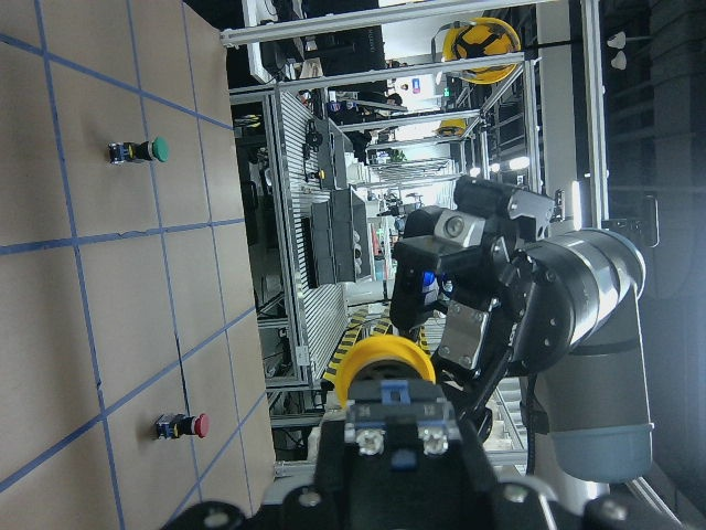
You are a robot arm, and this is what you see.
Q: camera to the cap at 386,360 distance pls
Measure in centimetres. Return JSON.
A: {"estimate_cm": 18.6}
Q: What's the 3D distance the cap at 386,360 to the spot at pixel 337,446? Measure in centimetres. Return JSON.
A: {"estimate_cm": 6.3}
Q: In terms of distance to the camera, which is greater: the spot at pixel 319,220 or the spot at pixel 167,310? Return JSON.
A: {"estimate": "spot at pixel 319,220"}
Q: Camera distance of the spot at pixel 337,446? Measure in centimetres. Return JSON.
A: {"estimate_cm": 12.6}
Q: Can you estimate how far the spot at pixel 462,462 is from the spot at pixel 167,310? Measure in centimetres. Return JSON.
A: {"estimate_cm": 87.4}
